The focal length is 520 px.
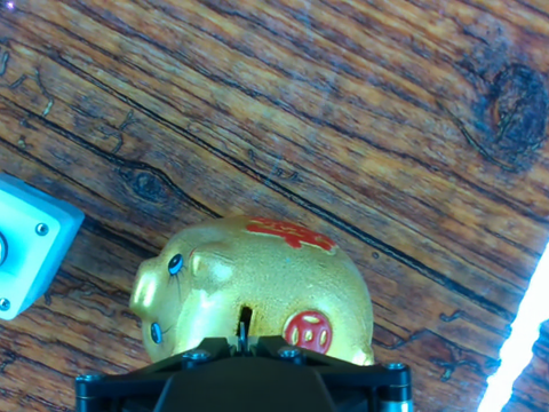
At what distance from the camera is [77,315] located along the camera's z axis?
0.396m

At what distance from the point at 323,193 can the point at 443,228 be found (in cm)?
10.5

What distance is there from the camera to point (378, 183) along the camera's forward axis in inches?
16.70

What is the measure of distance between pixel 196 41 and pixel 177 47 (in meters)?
0.015

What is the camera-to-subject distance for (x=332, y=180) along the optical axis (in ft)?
1.372

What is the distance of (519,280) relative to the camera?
1.470 feet

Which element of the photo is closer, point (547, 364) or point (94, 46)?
point (94, 46)

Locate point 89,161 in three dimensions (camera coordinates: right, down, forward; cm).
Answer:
(-14.1, -3.4, 38.9)

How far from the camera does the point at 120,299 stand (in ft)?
1.313

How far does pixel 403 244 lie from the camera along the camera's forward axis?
0.431 m

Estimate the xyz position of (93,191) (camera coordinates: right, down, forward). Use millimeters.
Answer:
(-139, -11, 391)

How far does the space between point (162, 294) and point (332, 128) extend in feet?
0.624

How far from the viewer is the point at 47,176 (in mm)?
385

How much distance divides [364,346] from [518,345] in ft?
0.674

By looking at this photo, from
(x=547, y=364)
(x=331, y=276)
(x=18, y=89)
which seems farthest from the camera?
(x=547, y=364)

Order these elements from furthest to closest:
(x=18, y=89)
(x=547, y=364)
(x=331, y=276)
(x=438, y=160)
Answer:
(x=547, y=364)
(x=438, y=160)
(x=18, y=89)
(x=331, y=276)

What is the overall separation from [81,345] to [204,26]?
0.264 meters

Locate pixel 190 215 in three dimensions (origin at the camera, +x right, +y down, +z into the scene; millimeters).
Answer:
(-66, 8, 404)

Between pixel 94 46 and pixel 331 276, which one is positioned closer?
pixel 331 276

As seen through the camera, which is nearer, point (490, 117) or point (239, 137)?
point (239, 137)

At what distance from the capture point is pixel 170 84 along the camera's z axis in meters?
0.394

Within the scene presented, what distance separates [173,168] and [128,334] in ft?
0.446

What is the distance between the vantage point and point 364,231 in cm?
42.5
